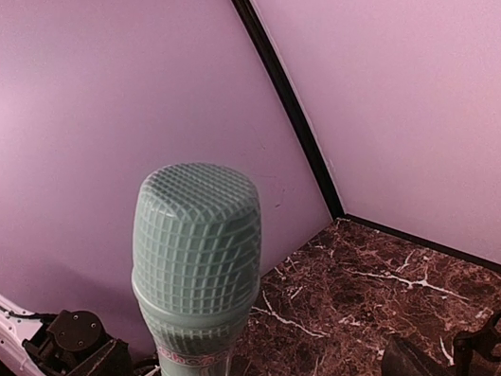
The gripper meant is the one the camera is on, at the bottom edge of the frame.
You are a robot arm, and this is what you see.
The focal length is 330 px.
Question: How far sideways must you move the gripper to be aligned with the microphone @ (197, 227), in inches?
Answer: left: 0.5

